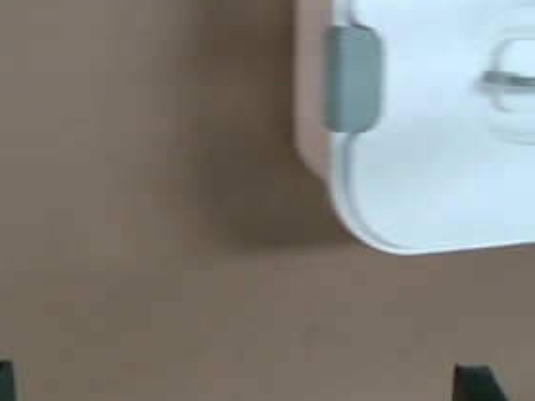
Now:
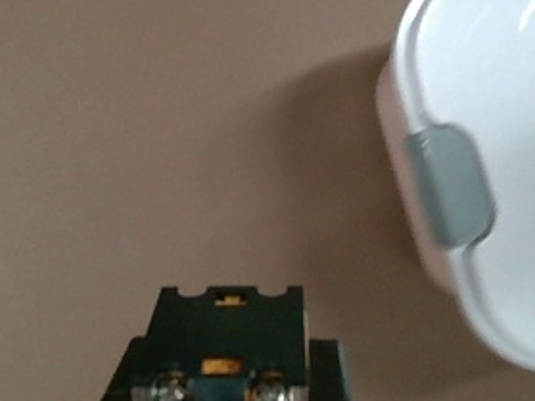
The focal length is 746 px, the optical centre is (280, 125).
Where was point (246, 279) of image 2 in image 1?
[137, 109]
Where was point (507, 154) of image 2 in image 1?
[405, 67]
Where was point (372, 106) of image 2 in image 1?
out of view
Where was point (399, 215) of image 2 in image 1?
[287, 91]
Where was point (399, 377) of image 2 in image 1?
[246, 227]
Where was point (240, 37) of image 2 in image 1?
out of view
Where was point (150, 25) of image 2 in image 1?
out of view
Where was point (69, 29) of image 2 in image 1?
out of view
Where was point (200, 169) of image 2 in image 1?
out of view
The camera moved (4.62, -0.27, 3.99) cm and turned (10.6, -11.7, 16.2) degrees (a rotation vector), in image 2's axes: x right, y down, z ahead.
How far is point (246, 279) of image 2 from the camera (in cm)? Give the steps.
In image 1: (137, 109)
Lens distortion: small
Corrected for the turn = (137, 109) rotated by (-10.6, 11.7, -16.2) degrees = (309, 265)
Disparity in x = 309 - 246 = 63 px
Pixels from centre = 309 - 280 = 29 px
Depth = (focal length * move right - pixels from centre * move ahead) / disparity = (746 * 4.62 - 29 * 3.99) / 63 = (3446.52 - 115.71) / 63 = 3330.81 / 63 = 52.9 cm
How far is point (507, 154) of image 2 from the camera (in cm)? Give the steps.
In image 1: (405, 67)
Lens distortion: small
Corrected for the turn = (405, 67) rotated by (-10.6, 11.7, -16.2) degrees = (565, 148)
Disparity in x = 565 - 507 = 58 px
Pixels from centre = 565 - 280 = 285 px
Depth = (focal length * move right - pixels from centre * move ahead) / disparity = (746 * 4.62 - 285 * 3.99) / 58 = (3446.52 - 1137.15) / 58 = 2309.37 / 58 = 39.8 cm
